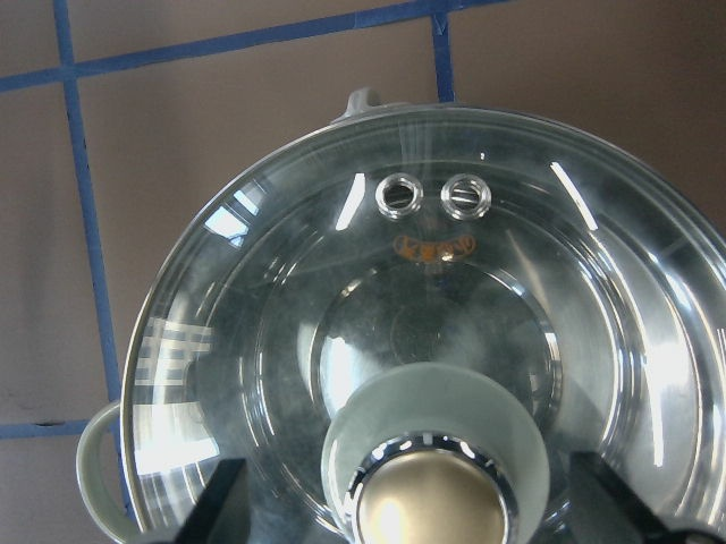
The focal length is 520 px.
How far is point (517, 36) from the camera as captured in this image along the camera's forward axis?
0.305 meters

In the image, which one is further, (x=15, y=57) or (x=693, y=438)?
(x=15, y=57)

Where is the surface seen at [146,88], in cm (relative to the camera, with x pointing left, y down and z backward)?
(14.3, -11.6, -33.6)

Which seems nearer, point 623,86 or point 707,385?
point 707,385

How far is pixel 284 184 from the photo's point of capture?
20.1 centimetres

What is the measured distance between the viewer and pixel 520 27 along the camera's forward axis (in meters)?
0.305

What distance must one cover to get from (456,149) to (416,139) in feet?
0.050

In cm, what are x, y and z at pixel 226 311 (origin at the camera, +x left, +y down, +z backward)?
(6.0, 1.8, -21.8)

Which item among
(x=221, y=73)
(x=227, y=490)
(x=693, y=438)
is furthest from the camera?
(x=221, y=73)

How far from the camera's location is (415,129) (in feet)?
0.623

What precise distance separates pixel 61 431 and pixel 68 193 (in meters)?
0.165

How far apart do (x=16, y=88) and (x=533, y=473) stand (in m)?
0.389

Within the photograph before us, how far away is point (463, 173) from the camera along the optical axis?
0.205 meters

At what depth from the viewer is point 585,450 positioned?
24.6cm

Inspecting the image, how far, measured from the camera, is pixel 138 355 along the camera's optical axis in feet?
0.649

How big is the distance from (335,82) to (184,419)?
0.699 feet

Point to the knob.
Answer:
(428, 499)

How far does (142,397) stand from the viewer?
0.201 metres
